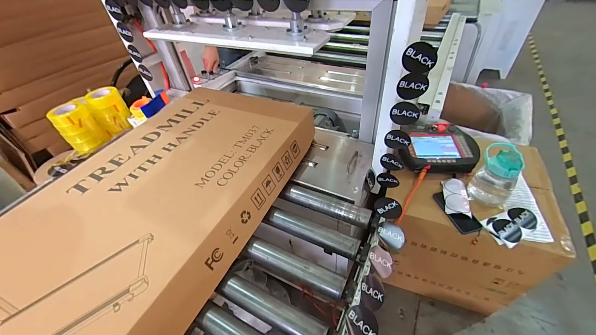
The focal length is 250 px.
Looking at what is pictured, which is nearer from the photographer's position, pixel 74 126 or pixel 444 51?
pixel 74 126

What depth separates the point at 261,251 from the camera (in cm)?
67.6

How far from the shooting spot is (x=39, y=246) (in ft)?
1.983

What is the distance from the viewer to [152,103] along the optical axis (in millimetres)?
1175

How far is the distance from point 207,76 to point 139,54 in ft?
1.161

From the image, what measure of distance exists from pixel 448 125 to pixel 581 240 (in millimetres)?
1191

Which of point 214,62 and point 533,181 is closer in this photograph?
point 533,181

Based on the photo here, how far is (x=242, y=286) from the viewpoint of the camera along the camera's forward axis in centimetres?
61.7

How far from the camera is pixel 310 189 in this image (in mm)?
820

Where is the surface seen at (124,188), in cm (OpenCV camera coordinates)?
(-49.0, 5.8, 71.7)

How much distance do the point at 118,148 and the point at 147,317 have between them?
1.988ft

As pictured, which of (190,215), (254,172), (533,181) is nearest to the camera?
(190,215)

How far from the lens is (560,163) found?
184.8 cm

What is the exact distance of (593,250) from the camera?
1325mm

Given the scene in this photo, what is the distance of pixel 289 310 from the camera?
57.5 cm

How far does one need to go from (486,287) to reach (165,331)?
1132mm

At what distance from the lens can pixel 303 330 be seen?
21.43 inches

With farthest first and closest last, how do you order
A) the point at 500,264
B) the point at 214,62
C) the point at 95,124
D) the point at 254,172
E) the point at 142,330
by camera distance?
the point at 214,62
the point at 95,124
the point at 500,264
the point at 254,172
the point at 142,330

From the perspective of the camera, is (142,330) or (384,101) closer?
(142,330)

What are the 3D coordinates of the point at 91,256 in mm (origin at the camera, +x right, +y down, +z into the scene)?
(-474, 204, 584)

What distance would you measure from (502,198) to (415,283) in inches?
21.50

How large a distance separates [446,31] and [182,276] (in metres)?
2.155

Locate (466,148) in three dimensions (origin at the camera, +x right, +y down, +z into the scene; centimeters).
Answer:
(65.9, -7.3, 99.6)
